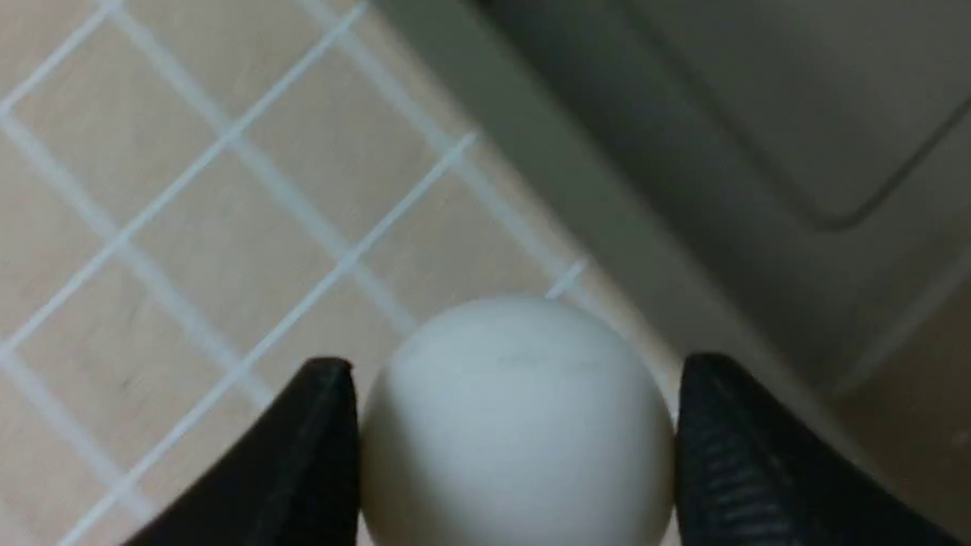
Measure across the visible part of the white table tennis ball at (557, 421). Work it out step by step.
Actual size ~ 3.5 cm
Opposite edges: (362, 421), (670, 421)
Size in the image = 670 - 362 = 308 px
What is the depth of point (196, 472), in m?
0.263
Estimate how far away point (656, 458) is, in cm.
10.7
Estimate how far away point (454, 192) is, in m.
0.276
